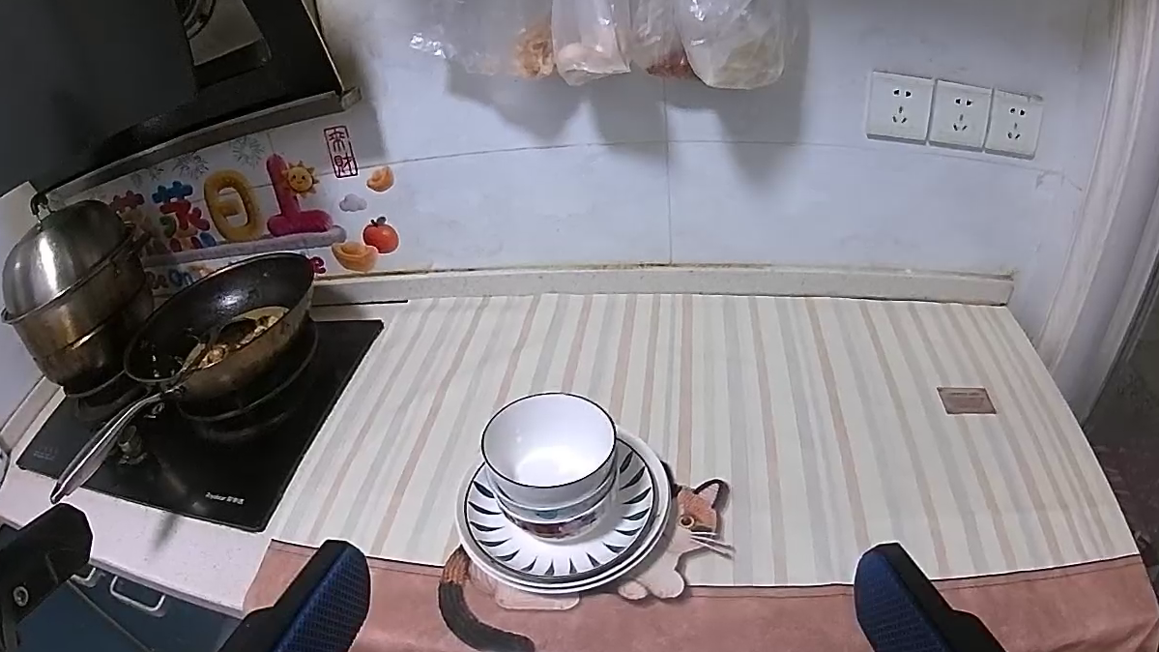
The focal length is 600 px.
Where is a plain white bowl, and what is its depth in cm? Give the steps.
Pixel: (546, 446)
Endpoints: (481, 452), (613, 452)
Size in pixels = 613 - 481 = 132 px
Actual size: about 11.0 cm
Depth = focal length * actual size / size in pixels = 600 * 11.0 / 132 = 50.0 cm
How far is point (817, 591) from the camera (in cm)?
49.2
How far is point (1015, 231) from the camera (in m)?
0.720
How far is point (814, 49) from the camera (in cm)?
61.1
